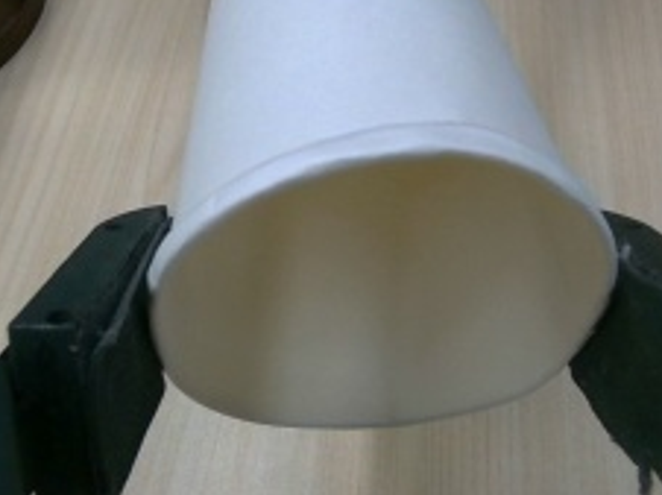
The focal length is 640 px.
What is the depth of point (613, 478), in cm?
15.4
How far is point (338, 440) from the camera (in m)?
0.169
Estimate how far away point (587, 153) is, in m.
0.199
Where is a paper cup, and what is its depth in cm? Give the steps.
Pixel: (385, 268)
Edges: (193, 116), (594, 203)
Apparent size = √((594 - 193)² + (203 - 116)²) = 410 px
True size ≈ 5.1 cm
Depth = focal length · true size / apparent size = 640 · 5.1 / 410 = 8.0 cm
